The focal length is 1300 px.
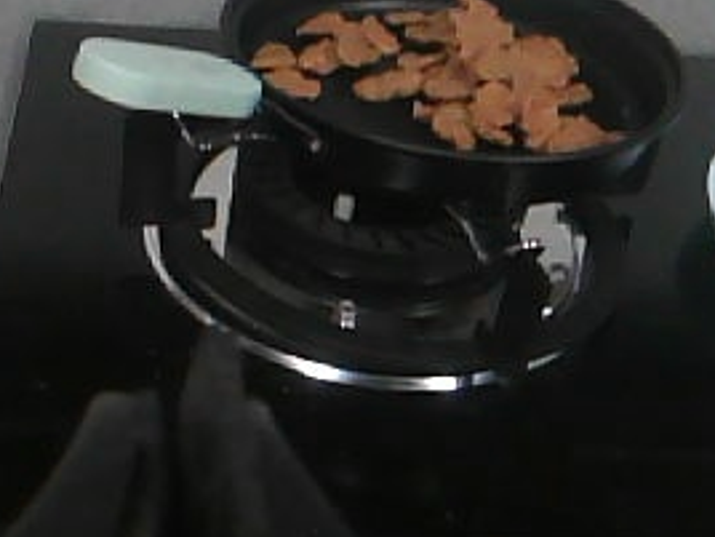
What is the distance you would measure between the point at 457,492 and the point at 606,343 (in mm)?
100

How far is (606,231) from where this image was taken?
1.730ft

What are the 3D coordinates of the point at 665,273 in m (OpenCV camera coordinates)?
(0.117, 0.001, 0.526)

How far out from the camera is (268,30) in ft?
1.641

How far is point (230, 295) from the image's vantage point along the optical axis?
0.454 meters

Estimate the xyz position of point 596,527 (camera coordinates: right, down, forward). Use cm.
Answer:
(7.1, 7.8, 41.5)

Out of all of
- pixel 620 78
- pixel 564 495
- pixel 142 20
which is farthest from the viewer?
pixel 142 20

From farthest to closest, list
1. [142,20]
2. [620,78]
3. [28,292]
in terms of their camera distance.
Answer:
[142,20] > [620,78] > [28,292]

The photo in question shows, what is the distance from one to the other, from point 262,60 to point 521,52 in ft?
0.319

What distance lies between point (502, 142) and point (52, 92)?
0.225 meters

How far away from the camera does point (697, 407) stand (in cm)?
46.7

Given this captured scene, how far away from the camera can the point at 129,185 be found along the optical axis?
46.2 cm

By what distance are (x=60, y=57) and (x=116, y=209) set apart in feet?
0.413

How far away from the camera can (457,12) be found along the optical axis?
517 mm

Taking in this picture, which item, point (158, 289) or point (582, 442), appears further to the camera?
point (158, 289)

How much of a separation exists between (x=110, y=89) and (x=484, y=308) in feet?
0.537

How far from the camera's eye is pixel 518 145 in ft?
1.516

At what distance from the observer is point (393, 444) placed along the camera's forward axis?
1.408ft

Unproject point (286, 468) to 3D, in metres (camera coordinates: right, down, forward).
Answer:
(-0.006, 0.016, 0.106)

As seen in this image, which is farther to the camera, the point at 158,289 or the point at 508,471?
the point at 158,289

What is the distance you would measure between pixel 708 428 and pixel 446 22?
0.178 metres

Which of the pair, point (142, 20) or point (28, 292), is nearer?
point (28, 292)

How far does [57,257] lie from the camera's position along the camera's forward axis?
0.482 m
